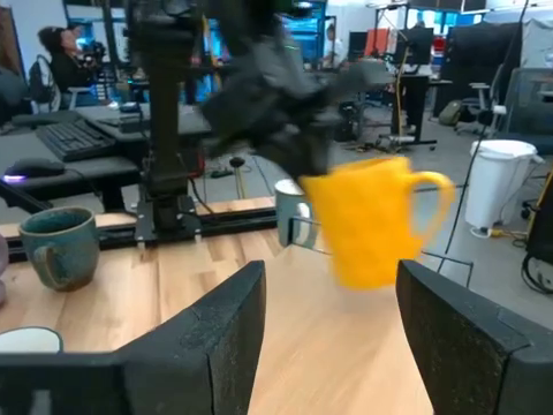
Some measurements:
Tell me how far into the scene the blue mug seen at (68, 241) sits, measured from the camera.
Roughly 21.2 inches
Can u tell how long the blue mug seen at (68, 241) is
Roughly 5.1 inches
